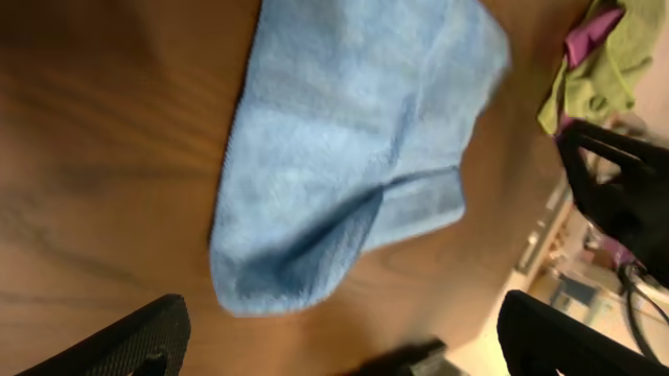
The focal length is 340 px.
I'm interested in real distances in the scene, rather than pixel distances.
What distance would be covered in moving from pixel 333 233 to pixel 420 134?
0.424 ft

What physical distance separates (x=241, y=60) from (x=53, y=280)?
13.5 cm

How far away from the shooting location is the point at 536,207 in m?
0.811

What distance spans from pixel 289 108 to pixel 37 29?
11.6 centimetres

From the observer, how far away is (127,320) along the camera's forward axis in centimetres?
7.7

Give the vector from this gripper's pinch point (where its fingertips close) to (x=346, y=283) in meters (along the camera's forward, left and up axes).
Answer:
(0.236, -0.011, -0.059)

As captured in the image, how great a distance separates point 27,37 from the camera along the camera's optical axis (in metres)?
0.117

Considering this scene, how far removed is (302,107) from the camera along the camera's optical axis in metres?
0.212

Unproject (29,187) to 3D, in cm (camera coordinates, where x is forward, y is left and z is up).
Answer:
(13.3, 12.2, 0.1)

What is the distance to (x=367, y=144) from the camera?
0.265 meters

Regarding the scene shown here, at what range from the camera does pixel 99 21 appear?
0.423ft

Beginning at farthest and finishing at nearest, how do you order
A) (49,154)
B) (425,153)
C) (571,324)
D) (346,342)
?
(346,342) → (425,153) → (49,154) → (571,324)

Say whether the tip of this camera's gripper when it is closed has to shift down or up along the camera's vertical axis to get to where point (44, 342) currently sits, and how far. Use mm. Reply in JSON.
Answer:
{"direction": "down", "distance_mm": 39}

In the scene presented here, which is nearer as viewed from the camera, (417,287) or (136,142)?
(136,142)

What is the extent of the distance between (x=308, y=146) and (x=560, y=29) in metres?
0.466

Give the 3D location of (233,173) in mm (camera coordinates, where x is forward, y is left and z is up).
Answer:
(194, 59, 9)

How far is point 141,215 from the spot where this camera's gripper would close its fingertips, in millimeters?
123

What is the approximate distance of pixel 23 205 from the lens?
0.134 meters

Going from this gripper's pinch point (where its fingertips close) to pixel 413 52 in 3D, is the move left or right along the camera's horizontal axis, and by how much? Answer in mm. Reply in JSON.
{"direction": "right", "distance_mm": 61}

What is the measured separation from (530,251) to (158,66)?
47.32 inches

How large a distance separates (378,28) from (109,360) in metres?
0.232

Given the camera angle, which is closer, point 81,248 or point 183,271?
point 81,248

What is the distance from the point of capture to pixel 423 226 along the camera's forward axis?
353 mm

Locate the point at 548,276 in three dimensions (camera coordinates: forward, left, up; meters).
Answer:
(1.304, -0.820, -0.339)

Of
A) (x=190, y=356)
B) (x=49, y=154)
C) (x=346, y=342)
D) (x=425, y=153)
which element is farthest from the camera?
(x=346, y=342)

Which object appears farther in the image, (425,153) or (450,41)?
(425,153)

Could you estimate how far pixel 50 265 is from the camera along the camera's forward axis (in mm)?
149
